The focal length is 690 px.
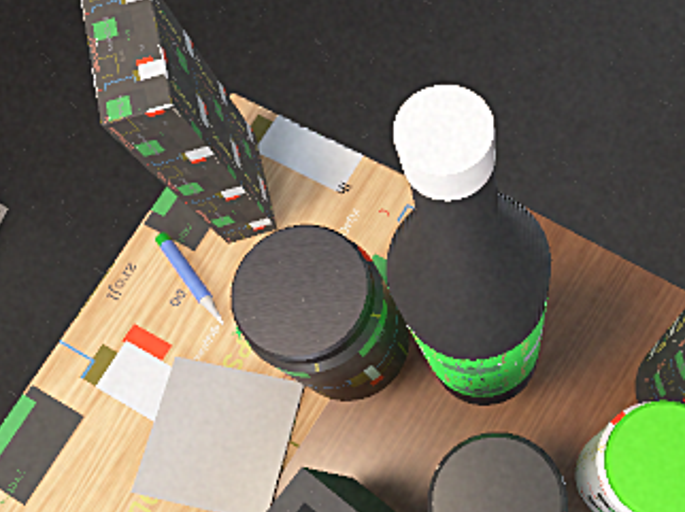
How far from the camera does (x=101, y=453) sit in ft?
1.716

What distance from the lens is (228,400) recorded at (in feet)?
1.670

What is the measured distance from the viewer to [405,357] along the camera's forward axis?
0.484 meters

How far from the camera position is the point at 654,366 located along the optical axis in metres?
0.384

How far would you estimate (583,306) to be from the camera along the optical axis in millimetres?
475

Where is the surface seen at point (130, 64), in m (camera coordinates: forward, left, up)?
(0.416, 0.110, 0.102)

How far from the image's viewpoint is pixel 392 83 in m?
1.635

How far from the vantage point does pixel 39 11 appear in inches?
76.03

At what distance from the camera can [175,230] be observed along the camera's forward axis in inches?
22.61

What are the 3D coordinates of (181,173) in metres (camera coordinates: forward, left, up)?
(0.461, 0.095, 0.049)

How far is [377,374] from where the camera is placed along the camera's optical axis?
0.448 m
